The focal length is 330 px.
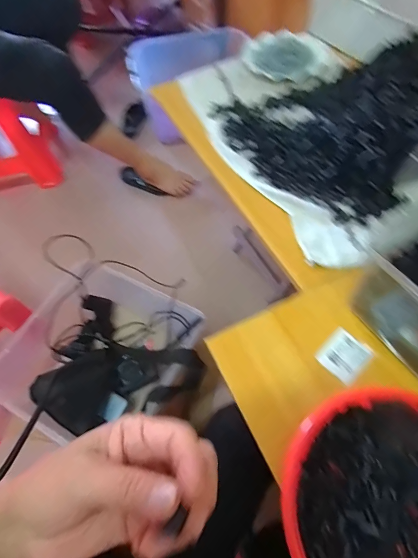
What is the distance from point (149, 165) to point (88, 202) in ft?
0.85

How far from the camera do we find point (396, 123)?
52.5 cm

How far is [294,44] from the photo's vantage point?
2.362ft

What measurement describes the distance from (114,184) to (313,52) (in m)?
0.75

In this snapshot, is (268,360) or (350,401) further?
(268,360)

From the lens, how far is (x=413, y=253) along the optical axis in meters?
0.44

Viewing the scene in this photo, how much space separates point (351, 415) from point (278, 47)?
2.445 feet

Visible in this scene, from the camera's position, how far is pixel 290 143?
0.60m

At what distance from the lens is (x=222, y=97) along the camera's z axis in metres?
0.79

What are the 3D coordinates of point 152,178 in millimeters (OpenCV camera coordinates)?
(-206, -370, 1218)

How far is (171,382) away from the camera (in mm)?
569

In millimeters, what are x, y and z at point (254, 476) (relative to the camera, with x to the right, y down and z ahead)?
(67, 294, 493)

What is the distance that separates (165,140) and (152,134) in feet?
0.20

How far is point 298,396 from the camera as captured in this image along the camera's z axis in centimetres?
39.6

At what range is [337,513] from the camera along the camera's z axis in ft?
1.12

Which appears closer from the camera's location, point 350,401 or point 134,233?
point 350,401

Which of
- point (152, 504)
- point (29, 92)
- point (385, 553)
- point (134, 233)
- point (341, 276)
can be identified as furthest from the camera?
point (134, 233)

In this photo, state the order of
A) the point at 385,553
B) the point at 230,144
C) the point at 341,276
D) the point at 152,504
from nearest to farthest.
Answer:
the point at 152,504, the point at 385,553, the point at 341,276, the point at 230,144

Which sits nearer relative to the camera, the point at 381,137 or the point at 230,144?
the point at 381,137

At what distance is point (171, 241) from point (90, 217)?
0.31 m

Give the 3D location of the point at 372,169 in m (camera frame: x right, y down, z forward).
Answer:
(0.264, -0.177, 0.536)

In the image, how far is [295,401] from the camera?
0.39 meters

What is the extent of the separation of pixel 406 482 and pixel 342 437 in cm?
7.2
